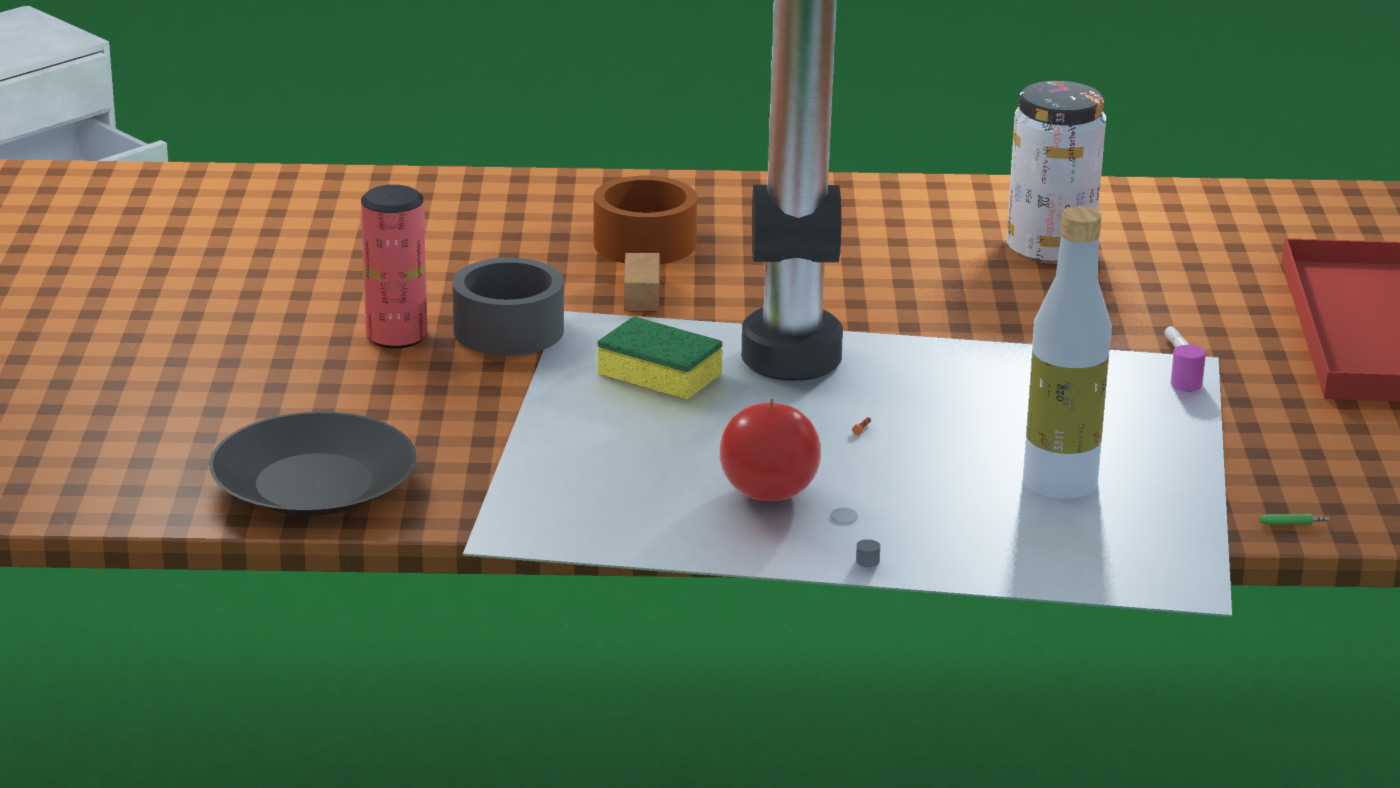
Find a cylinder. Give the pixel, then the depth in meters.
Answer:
[1188, 367], 2.520 meters

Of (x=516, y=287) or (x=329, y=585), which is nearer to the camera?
(x=516, y=287)

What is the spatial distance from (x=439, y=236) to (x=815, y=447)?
1.973 feet

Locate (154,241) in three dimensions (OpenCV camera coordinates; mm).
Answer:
(-503, -141, 2772)

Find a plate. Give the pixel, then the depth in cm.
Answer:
(312,462), 239.1 cm

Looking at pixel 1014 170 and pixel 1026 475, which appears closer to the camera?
pixel 1026 475

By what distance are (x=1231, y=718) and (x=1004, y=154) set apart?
5.190 feet

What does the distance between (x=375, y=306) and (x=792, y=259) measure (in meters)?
0.362

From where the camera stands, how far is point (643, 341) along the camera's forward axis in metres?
2.526

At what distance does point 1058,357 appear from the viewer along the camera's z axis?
7.576ft

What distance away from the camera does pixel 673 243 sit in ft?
8.993

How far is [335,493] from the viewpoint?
2347mm

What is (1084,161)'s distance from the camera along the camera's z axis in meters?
2.712

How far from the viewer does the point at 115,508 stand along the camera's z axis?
2.329 metres

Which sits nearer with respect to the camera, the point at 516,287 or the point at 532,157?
the point at 516,287

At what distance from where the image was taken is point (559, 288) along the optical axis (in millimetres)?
2579

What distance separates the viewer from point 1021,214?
2.747 meters

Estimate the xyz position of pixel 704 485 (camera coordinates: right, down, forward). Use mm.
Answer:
(4, 72, 2372)

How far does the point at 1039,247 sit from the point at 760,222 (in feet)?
1.230
